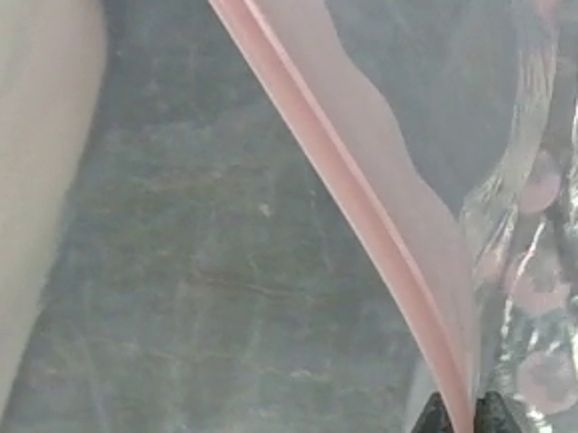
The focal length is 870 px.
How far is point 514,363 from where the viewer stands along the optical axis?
32.8 centimetres

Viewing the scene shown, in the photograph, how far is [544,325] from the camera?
12.92 inches

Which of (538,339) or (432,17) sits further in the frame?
(432,17)

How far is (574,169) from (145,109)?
17.8 centimetres

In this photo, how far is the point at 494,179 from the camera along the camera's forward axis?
1.133 ft

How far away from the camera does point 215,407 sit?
0.356m

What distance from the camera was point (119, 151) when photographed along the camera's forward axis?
38.3 cm

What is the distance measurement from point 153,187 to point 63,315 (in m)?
0.063

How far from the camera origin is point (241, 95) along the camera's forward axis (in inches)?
14.82

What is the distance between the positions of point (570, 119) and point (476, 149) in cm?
4.0

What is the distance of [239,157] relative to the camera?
372 millimetres

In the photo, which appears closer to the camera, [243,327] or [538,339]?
[538,339]

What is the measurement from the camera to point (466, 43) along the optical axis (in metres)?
0.359

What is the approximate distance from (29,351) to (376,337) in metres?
0.141

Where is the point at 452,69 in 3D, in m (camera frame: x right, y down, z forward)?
(0.068, -0.061, 0.358)

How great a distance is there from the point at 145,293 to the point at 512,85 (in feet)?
0.563

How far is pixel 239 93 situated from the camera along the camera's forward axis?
0.377m

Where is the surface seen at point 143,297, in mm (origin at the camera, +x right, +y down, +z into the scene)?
(-57, 34, 370)

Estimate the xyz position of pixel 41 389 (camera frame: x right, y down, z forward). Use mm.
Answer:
(-97, 71, 372)

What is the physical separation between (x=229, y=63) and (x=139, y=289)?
0.329ft
